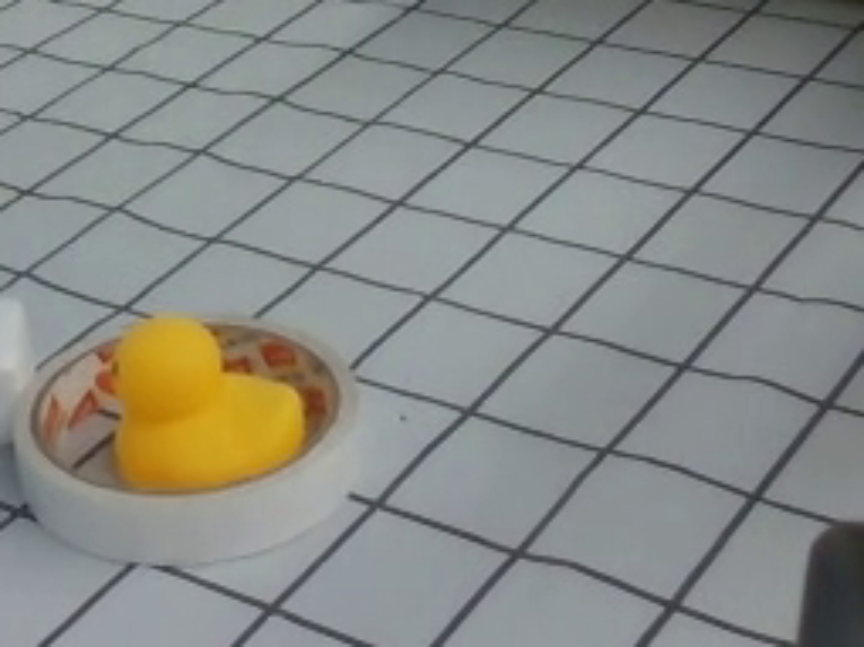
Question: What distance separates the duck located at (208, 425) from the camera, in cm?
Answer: 52.5 cm

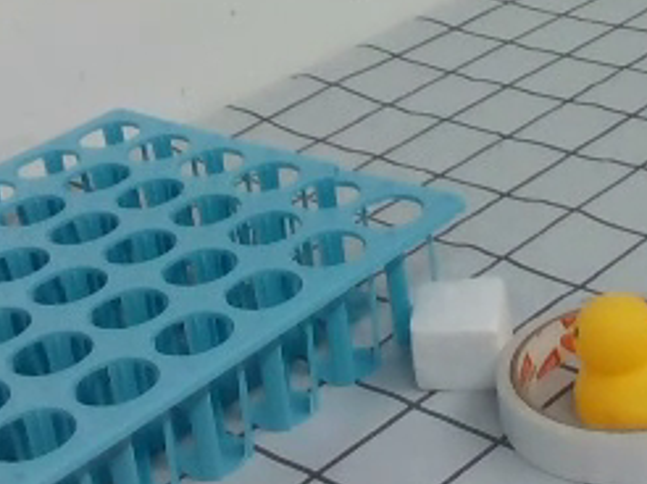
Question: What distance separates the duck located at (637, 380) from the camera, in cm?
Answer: 52.7 cm

